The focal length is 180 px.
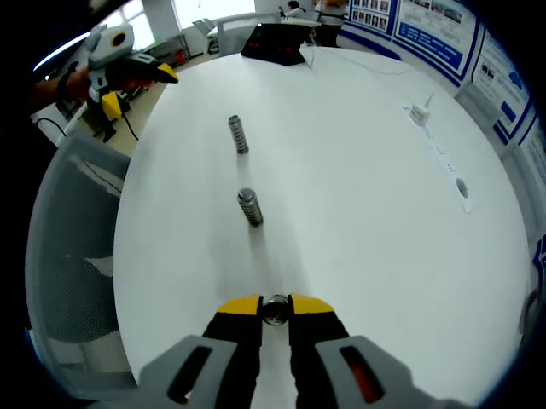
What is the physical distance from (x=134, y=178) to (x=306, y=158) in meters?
0.28

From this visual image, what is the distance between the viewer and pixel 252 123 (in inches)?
10.07

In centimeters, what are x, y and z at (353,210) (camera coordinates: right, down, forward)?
(8.6, 0.0, 18.7)

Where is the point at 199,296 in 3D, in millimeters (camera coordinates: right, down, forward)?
(-79, 87, 158)

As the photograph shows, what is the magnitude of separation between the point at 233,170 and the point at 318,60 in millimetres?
463

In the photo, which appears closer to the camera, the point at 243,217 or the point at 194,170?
the point at 243,217

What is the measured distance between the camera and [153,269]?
6.67 inches

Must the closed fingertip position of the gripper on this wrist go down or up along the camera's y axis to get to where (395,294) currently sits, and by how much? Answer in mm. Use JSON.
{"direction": "down", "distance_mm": 27}

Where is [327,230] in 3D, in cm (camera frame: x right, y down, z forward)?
(5.3, 2.0, 18.0)

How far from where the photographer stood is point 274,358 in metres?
0.13

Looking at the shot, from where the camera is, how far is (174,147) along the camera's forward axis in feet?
0.81

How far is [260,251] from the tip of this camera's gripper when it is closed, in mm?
57

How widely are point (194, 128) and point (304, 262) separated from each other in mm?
274

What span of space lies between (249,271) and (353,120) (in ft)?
0.90

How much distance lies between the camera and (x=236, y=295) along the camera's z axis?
0.518 ft

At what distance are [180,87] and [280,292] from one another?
0.55 m

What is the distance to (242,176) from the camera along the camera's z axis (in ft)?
0.70

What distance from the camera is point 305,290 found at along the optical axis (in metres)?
0.16

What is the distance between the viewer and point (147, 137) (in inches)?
10.81

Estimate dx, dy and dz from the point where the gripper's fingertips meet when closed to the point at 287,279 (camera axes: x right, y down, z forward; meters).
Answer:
(0.007, 0.003, 0.037)

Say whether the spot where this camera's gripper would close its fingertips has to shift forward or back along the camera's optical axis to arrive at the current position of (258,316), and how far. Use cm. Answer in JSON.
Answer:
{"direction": "back", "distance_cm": 4.7}

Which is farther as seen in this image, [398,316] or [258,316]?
[398,316]

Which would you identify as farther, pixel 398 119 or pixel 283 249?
pixel 398 119

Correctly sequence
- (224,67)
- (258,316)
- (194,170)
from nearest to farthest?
(258,316) → (194,170) → (224,67)

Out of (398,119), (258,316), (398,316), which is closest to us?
(258,316)

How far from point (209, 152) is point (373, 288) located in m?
0.27

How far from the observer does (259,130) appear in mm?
247
